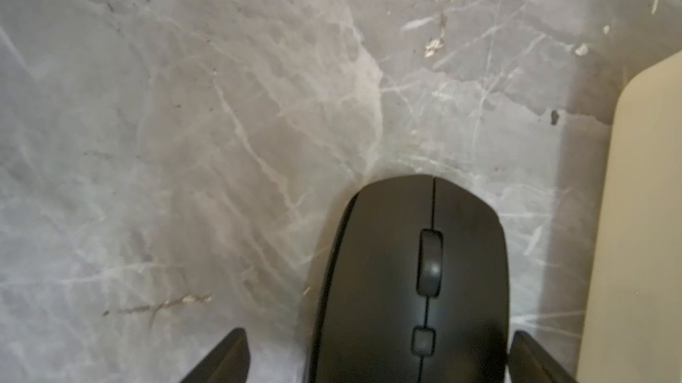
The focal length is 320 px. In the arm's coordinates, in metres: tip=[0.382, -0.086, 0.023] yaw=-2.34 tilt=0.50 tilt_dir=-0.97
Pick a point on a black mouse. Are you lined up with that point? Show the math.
Black mouse: pixel (408, 315)
Spot straight below the gripper: (372, 348)
Offset right in the image ≈ 0.008 m
Offset up in the image ≈ 0.012 m
Image right, in the arm's axes = (cos(yaw), sin(yaw)) = (cos(-2.34), sin(-2.34)) = (-0.696, -0.718)
Image up, in the arm's axes = (-sin(yaw), cos(yaw)) = (0.718, -0.696)
Move = offset right × image right + offset up × image up = 0.008 × (-0.696, -0.718) + 0.012 × (0.718, -0.696) = (0.003, -0.014) m
New position = tip + move = (0.382, -0.086) + (0.003, -0.014) = (0.385, -0.100) m
Distance to move = √(0.003² + (-0.014)²) = 0.014 m
Lined up (within 0.02 m)? 0.014 < 0.02, so yes
